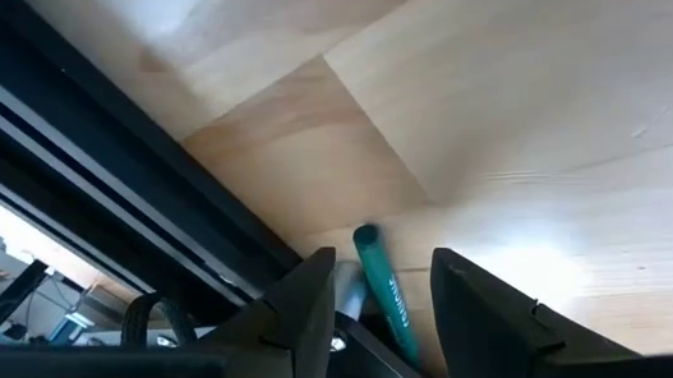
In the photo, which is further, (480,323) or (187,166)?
(187,166)

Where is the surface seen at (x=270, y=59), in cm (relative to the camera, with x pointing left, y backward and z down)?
(1.3, -8.2, -2.6)

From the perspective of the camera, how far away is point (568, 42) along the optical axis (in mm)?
63

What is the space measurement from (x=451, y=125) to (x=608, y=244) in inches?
1.84

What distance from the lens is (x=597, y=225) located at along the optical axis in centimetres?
8.7

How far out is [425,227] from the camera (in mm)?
105

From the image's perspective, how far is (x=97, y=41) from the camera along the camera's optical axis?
9.3 cm

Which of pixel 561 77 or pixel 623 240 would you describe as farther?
pixel 623 240

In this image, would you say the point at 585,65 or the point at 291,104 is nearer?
the point at 585,65

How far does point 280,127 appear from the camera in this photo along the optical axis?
9.5 cm

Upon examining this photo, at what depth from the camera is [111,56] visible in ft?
0.313

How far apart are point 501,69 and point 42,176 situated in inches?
5.36

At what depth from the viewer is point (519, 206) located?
0.090 meters

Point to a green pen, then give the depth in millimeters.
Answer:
(383, 298), 127 millimeters

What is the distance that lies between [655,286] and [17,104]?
15.6 cm

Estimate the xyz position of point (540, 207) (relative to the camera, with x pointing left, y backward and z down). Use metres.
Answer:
(-0.044, -0.088, 0.004)

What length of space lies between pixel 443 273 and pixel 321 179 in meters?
0.037

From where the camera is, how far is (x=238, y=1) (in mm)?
75
